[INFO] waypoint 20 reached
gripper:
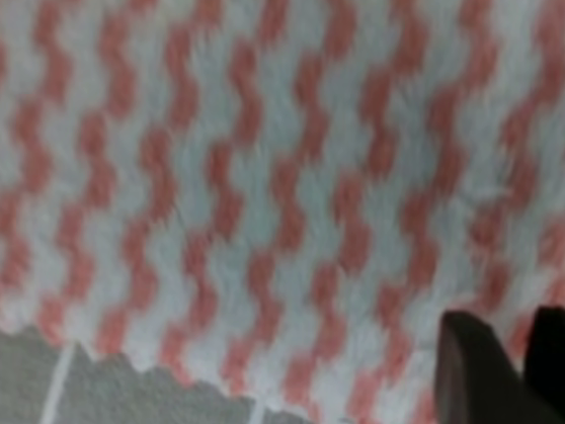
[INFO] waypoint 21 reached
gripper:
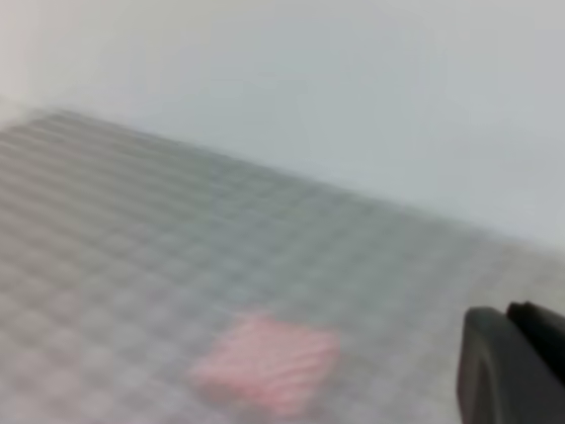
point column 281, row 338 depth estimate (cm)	61.6
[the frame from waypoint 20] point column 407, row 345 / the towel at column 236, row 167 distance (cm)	5.8
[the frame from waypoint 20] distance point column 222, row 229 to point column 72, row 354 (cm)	4.9
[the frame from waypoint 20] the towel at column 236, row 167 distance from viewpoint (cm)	14.3
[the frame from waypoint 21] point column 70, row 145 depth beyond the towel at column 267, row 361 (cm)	47.3
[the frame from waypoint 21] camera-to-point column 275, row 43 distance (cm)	85.9
